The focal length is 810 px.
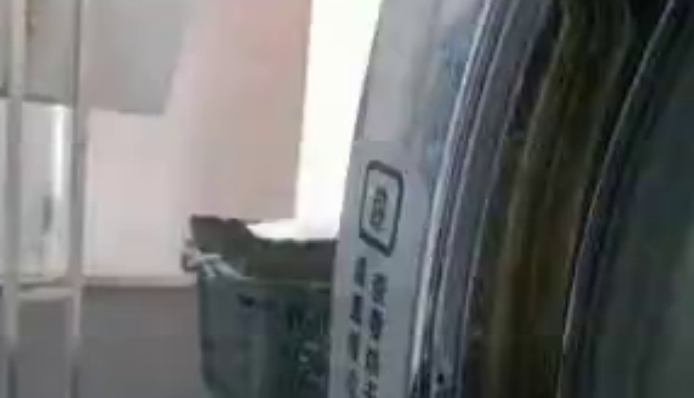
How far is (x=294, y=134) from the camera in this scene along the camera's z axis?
2961 millimetres

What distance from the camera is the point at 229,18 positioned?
2813mm

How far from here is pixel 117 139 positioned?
2.649 meters

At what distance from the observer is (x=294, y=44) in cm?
293.7

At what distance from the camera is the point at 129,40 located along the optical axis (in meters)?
1.399
